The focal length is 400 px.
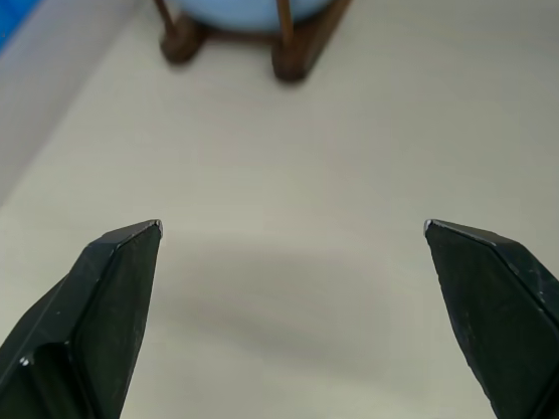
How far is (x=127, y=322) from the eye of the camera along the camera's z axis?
75 millimetres

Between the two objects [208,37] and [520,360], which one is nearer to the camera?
[520,360]

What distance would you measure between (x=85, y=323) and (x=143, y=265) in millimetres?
26

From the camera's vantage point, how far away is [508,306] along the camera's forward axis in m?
0.073

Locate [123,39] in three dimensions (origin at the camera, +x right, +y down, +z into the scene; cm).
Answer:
(-11.9, -13.0, 29.7)

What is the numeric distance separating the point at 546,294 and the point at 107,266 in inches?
2.98

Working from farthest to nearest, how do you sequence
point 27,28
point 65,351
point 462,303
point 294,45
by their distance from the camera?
point 27,28 → point 294,45 → point 462,303 → point 65,351

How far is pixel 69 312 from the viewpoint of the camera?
0.061 meters

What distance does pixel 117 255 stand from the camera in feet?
0.242

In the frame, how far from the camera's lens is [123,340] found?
0.073 metres

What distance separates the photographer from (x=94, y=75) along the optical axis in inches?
11.09

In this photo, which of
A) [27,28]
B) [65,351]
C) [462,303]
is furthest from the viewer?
[27,28]

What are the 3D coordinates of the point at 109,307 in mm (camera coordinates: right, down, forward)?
(-30, 17, 68)

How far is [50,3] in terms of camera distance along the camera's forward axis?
352mm

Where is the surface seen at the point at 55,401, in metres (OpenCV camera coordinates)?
(-0.035, 0.030, 0.059)

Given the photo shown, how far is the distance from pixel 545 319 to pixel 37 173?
26.6 cm

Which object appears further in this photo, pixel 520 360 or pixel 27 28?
pixel 27 28

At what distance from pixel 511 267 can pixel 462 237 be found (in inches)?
0.61

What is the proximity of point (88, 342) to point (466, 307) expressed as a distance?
0.245ft

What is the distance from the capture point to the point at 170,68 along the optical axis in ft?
0.880

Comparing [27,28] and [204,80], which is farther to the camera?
[27,28]

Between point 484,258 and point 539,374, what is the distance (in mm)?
22

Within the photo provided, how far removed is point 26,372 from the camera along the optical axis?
0.055 m
